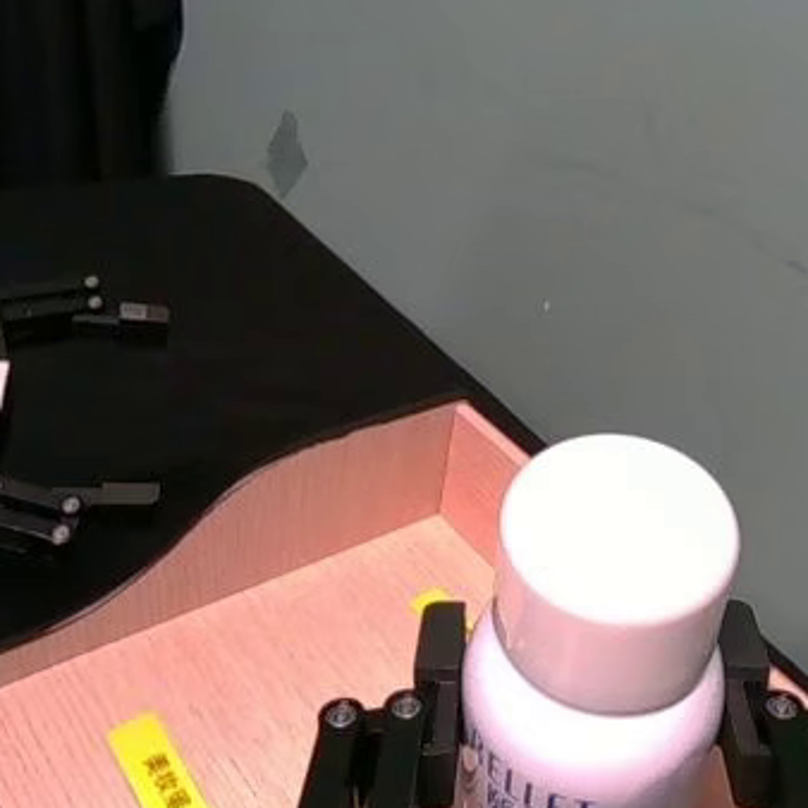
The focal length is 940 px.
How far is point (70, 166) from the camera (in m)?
0.908
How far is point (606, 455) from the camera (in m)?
0.145
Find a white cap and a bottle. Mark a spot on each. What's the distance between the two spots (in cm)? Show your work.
White cap: pixel (622, 541), depth ~ 13.3 cm
Bottle: pixel (594, 677), depth ~ 12.8 cm
Gap in the image plane ~ 1.8 cm
Depth gap = 13.3 - 12.8 = 0.5 cm
Total distance = sqrt(gap in the image plane**2 + depth gap**2) = sqrt(1.8**2 + 0.5**2) = 1.9 cm
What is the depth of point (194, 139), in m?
0.953
